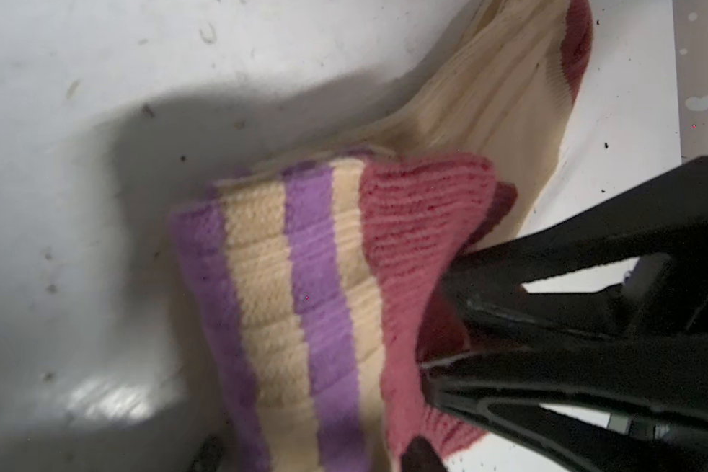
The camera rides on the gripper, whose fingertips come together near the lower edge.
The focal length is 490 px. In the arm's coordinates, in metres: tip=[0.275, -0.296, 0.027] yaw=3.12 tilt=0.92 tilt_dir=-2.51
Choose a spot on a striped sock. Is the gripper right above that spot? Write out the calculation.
Striped sock: at (298, 286)
Spot straight below the gripper: (308, 467)
Error right in the picture ~ -0.012 m
Error up in the picture ~ 0.036 m
Picture right, in the arm's axes = (cos(yaw), sin(yaw)) = (cos(3.12), sin(3.12)) = (-1.000, 0.022)
Picture up, in the arm's axes = (-sin(yaw), cos(yaw)) = (-0.022, -1.000)
Move = error right * picture right + error up * picture up = -0.012 * (-1.000, 0.022) + 0.036 * (-0.022, -1.000) = (0.011, -0.036) m
Target = tip + move = (0.275, -0.296) + (0.011, -0.036) = (0.286, -0.332) m
Length of the move = sqrt(0.011**2 + (-0.036)**2) = 0.038 m
Lined up (within 0.02 m)? 0.038 >= 0.02, so no
